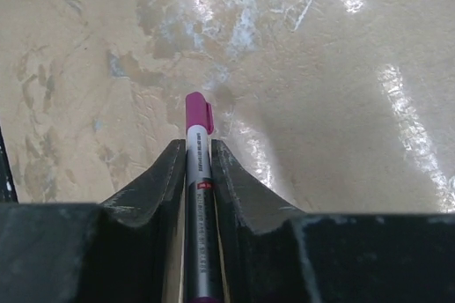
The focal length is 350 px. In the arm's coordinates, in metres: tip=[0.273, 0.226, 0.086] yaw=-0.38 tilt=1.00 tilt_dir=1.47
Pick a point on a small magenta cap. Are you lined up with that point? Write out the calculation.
Small magenta cap: at (199, 109)
Where the gripper would land if it went straight down: (199, 147)
Gap right in the picture ≈ -0.012 m
Gap up in the picture ≈ 0.018 m
Picture right, in the arm's axes = (cos(yaw), sin(yaw)) = (cos(-0.38), sin(-0.38)) = (0.929, -0.371)
Picture up, in the arm's axes = (-sin(yaw), cos(yaw)) = (0.371, 0.929)
Move = gap right × picture right + gap up × picture up = -0.012 × (0.929, -0.371) + 0.018 × (0.371, 0.929) = (-0.004, 0.021) m
Target = tip + move = (0.273, 0.226) + (-0.004, 0.021) = (0.269, 0.247) m
Distance to move = √((-0.004)² + 0.021²) = 0.021 m
Lined up (within 0.02 m)? 0.021 ≥ 0.02, so no
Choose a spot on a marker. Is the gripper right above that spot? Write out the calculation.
Marker: at (203, 291)
Where the gripper would land if it went straight down: (199, 147)
Gap right in the picture ≈ 0.027 m
Gap up in the picture ≈ -0.032 m
Picture right, in the arm's axes = (cos(yaw), sin(yaw)) = (cos(-0.38), sin(-0.38)) = (0.929, -0.371)
Picture up, in the arm's axes = (-sin(yaw), cos(yaw)) = (0.371, 0.929)
Move = gap right × picture right + gap up × picture up = 0.027 × (0.929, -0.371) + (-0.032) × (0.371, 0.929) = (0.013, -0.040) m
Target = tip + move = (0.273, 0.226) + (0.013, -0.040) = (0.286, 0.186) m
Distance to move = √(0.013² + (-0.040)²) = 0.042 m
Lined up (within 0.02 m)? 0.042 ≥ 0.02, so no
